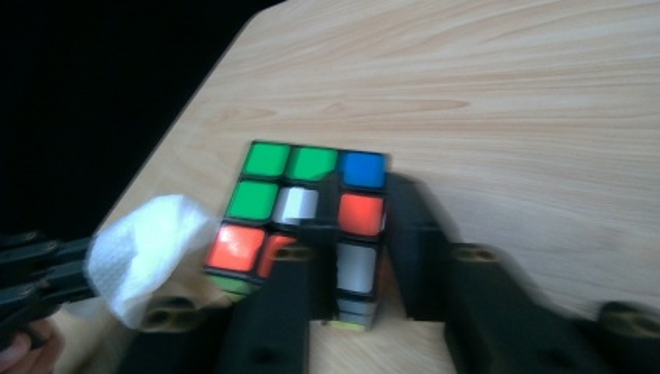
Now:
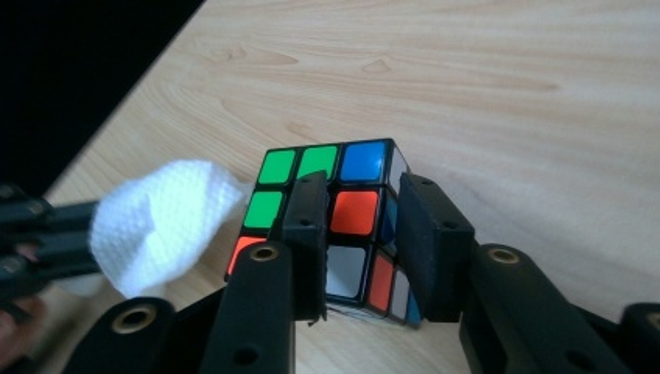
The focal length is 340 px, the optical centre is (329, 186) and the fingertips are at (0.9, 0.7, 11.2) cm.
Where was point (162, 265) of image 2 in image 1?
[142, 281]
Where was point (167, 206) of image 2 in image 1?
[147, 233]
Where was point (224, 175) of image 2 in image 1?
[195, 204]
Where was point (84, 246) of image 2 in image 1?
[83, 271]
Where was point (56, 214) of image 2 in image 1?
[65, 248]
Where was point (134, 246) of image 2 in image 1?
[123, 268]
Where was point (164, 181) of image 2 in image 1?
[146, 213]
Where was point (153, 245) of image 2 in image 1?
[136, 265]
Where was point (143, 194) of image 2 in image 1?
[130, 225]
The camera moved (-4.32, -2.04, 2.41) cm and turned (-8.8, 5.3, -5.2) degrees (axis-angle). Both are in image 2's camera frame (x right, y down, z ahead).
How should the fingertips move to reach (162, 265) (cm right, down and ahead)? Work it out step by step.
Match in image 1: (142, 281)
Lens distortion: small
Corrected for the turn = (142, 281) rotated by (8.8, -5.3, 5.2) degrees = (99, 211)
Disparity in x = 99 - 162 = -63 px
Pixels from centre = 99 - 329 = -230 px
Depth = (focal length * move right - pixels from centre * move ahead) / disparity = (340 * (-4.32) - (-230) * 2.41) / (-63) = (-1468.8 - (-554.3)) / (-63) = -914.5 / (-63) = 14.5 cm
Right of the camera = (x - centre x) * depth / focal length = (162 - 329) * 14.5 / 340 = -7.1 cm
Down from the camera = (y - centre y) * depth / focal length = (265 - 186) * 14.5 / 340 = 3.4 cm
From the fingertips = (right, down, depth) - fingertips = (-7.1, 3.4, 14.5) - (0.9, 0.7, 11.2) = (-8.0, 2.7, 3.3) cm
Between the fingers? no
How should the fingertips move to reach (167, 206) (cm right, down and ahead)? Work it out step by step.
Match in image 1: (147, 233)
Lens distortion: small
Corrected for the turn = (147, 233) rotated by (8.8, -5.3, 5.2) degrees = (104, 163)
Disparity in x = 104 - 167 = -63 px
Pixels from centre = 104 - 329 = -225 px
Depth = (focal length * move right - pixels from centre * move ahead) / disparity = (340 * (-4.32) - (-225) * 2.41) / (-63) = (-1468.8 - (-542.25)) / (-63) = -926.55 / (-63) = 14.7 cm
Right of the camera = (x - centre x) * depth / focal length = (167 - 329) * 14.7 / 340 = -7.0 cm
Down from the camera = (y - centre y) * depth / focal length = (206 - 186) * 14.7 / 340 = 0.9 cm
From the fingertips = (right, down, depth) - fingertips = (-7.0, 0.9, 14.7) - (0.9, 0.7, 11.2) = (-7.9, 0.2, 3.5) cm
Between the fingers? no
